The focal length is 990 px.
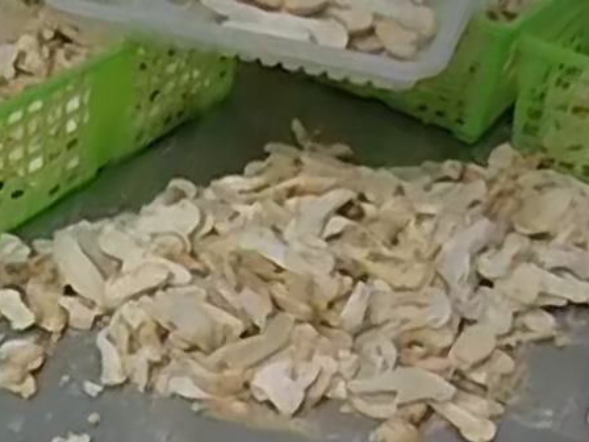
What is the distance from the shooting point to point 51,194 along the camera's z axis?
69.2 cm

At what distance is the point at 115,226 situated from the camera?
647 millimetres

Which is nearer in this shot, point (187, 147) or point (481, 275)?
point (481, 275)

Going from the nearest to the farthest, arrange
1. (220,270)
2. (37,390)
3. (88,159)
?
1. (37,390)
2. (220,270)
3. (88,159)

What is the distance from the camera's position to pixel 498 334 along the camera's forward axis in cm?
60.8

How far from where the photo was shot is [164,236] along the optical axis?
0.643 meters

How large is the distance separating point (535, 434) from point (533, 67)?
0.995ft

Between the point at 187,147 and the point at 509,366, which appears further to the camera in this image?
the point at 187,147

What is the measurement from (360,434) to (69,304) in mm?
195

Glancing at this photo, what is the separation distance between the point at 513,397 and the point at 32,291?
29.6cm

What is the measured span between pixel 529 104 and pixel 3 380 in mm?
441

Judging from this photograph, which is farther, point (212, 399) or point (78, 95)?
point (78, 95)

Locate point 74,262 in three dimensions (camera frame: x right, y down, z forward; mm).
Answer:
(-135, 25, 604)

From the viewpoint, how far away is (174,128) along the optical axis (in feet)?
2.559

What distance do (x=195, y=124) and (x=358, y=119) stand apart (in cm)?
13.8

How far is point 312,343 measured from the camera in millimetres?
570

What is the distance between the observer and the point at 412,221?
0.658 metres

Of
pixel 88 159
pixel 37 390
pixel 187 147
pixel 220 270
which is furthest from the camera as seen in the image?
pixel 187 147

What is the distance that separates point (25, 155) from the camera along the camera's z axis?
2.118ft

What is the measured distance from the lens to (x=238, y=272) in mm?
605

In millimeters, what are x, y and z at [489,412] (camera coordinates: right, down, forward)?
(111, 109, 562)

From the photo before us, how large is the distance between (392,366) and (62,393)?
190mm

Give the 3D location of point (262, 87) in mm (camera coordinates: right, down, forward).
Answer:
(-27, -110, 827)
